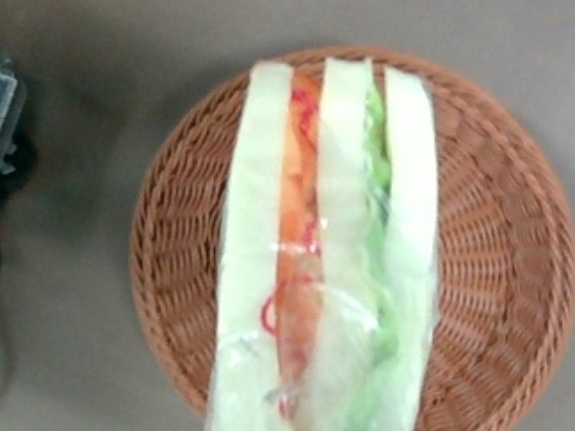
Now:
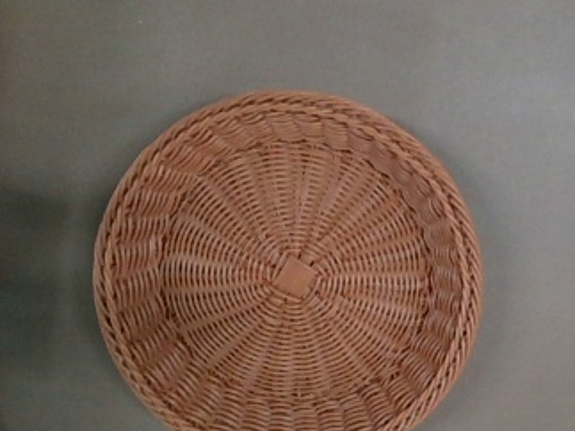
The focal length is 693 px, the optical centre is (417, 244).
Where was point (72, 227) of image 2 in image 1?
[126, 144]
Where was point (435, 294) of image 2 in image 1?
[509, 325]
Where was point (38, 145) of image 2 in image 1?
[110, 44]
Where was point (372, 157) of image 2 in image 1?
[480, 154]
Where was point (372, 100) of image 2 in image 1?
[497, 87]
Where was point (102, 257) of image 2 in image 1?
[149, 191]
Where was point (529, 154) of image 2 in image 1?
out of view
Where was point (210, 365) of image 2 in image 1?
hidden
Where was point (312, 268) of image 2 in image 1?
hidden
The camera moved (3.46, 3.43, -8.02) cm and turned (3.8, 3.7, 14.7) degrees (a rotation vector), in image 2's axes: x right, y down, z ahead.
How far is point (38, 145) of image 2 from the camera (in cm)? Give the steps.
Same point in image 1: (110, 44)
Lens distortion: small
Without the rotation = (110, 44) rotated by (-3.8, -3.7, -14.7) degrees = (23, 178)
Disparity in y = 178 − 145 = 33 px
Pixels from centre = 178 − 244 = -66 px
Depth = (focal length × move down − pixels from centre × move ahead) / disparity = (693 × 3.43 − (-66) × (-8.02)) / 33 = (2376.99 − 529.32) / 33 = 1847.67 / 33 = 56.0 cm
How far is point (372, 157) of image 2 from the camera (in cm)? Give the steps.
Same point in image 1: (480, 154)
Lens distortion: small
Without the rotation = (480, 154) rotated by (-3.8, -3.7, -14.7) degrees = (416, 193)
Disparity in x = 416 − 372 = 44 px
Pixels from centre = 416 − 417 = -1 px
Depth = (focal length × move right − pixels from centre × move ahead) / disparity = (693 × 3.46 − (-1) × (-8.02)) / 44 = (2397.78 − 8.02) / 44 = 2389.76 / 44 = 54.3 cm
